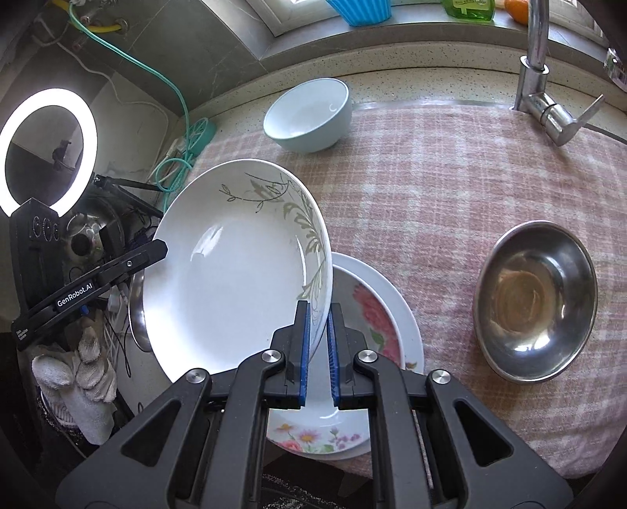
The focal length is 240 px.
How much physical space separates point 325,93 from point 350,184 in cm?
12.6

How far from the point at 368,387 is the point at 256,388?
3.5cm

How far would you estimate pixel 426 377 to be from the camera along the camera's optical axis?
0.067m

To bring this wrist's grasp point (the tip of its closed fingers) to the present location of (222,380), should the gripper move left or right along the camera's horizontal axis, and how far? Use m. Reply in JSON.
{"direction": "left", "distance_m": 0.032}

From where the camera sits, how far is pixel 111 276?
0.132 m

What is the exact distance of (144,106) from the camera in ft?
1.503

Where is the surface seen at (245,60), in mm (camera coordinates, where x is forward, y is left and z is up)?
(366, 139, 378)

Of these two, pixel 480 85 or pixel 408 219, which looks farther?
pixel 480 85

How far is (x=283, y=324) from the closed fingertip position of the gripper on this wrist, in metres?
0.031

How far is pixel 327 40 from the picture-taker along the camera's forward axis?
303mm

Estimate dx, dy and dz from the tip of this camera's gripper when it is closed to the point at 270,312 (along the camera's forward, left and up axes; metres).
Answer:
(0.025, 0.030, -0.007)

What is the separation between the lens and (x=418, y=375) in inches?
2.79

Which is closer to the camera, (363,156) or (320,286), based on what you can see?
(320,286)

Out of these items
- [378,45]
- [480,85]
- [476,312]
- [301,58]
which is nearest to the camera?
[476,312]

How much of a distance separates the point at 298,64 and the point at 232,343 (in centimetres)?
46.4

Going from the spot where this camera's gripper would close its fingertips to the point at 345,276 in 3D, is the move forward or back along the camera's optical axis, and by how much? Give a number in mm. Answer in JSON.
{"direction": "forward", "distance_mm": 48}

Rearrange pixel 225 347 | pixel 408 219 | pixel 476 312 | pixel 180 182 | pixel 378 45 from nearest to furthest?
pixel 476 312 → pixel 225 347 → pixel 408 219 → pixel 378 45 → pixel 180 182

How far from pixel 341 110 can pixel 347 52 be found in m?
0.219

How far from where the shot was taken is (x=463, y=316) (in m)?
0.171

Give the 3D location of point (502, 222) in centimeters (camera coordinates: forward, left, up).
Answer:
(17.1, -17.1, 2.3)

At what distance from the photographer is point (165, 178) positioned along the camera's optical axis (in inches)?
19.16

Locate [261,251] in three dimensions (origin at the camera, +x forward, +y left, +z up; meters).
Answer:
(0.168, 0.038, -0.003)

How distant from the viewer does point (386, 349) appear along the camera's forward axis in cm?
16.0

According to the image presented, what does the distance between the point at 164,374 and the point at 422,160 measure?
55.0 cm

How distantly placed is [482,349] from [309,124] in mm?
300

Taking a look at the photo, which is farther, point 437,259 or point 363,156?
point 363,156

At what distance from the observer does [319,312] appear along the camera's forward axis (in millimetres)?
117
